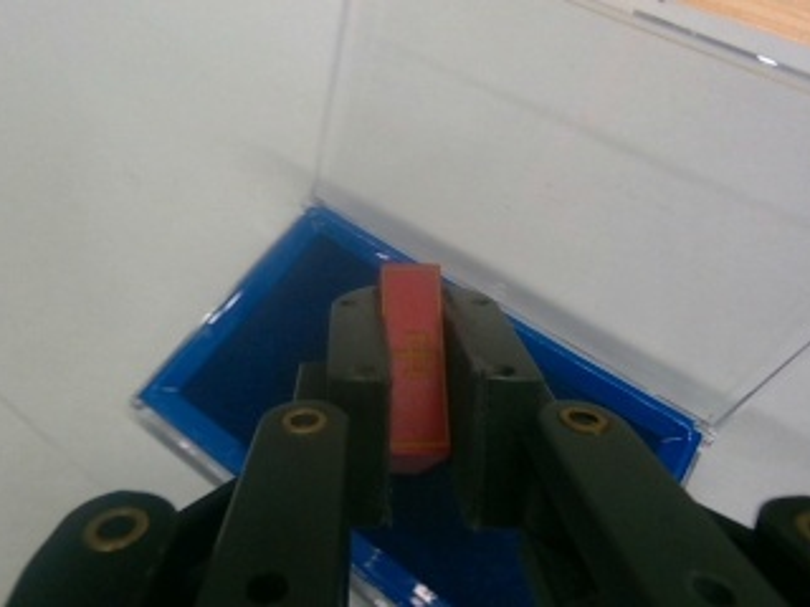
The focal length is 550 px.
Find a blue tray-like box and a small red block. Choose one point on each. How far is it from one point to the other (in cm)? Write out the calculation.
Blue tray-like box: at (434, 562), depth ≈ 13.5 cm
Small red block: at (411, 309), depth ≈ 10.1 cm
Difference across the image ≈ 6.3 cm
Depth difference = 13.5 − 10.1 = 3.4 cm
Distance = √(difference across the image² + depth difference²) = √(6.3² + 3.4²) = 7.2 cm
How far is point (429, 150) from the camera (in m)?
0.214
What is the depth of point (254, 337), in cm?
16.3
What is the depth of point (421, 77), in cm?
23.2
